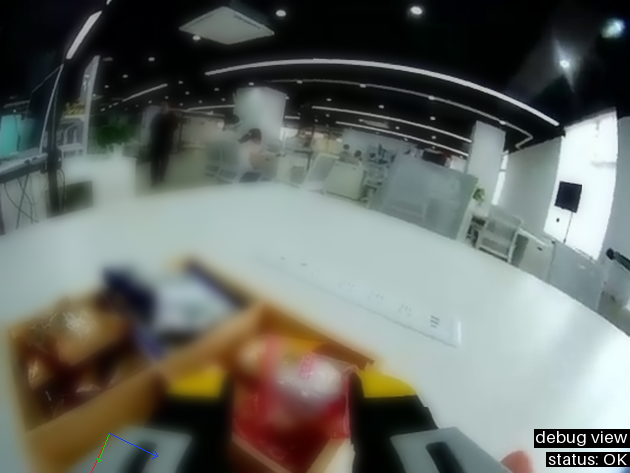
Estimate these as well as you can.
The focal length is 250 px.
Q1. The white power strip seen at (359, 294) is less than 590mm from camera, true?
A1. yes

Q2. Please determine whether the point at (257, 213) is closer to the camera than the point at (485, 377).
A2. no

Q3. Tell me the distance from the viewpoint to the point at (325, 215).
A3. 675mm

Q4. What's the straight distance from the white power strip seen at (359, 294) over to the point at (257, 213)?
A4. 346mm

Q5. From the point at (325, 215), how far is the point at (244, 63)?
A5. 4775mm

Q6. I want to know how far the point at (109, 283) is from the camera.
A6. 139mm

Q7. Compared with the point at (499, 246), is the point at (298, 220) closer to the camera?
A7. yes

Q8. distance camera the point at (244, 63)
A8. 3876mm

